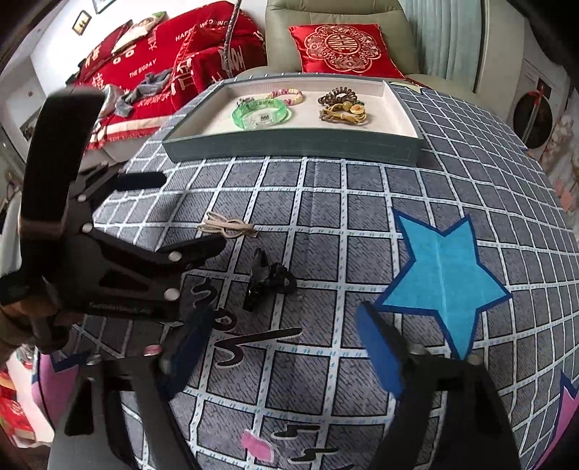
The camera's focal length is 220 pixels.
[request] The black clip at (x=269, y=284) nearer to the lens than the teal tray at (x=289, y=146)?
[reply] yes
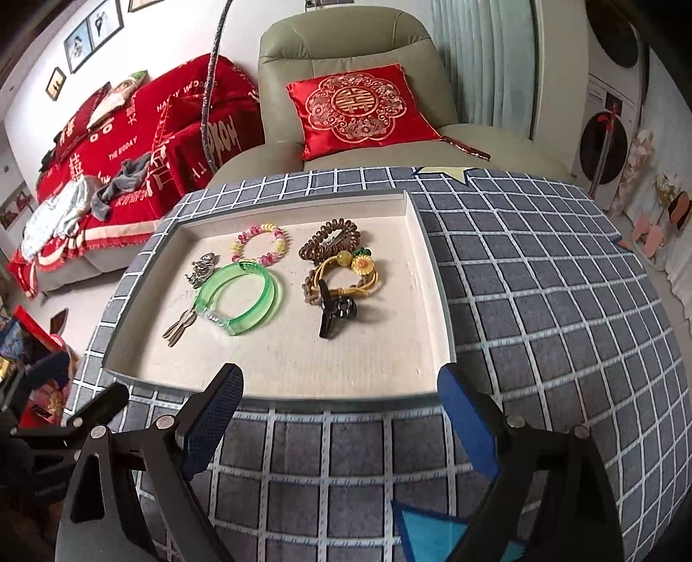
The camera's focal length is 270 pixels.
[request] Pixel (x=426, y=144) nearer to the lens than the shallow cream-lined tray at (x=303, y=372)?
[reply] no
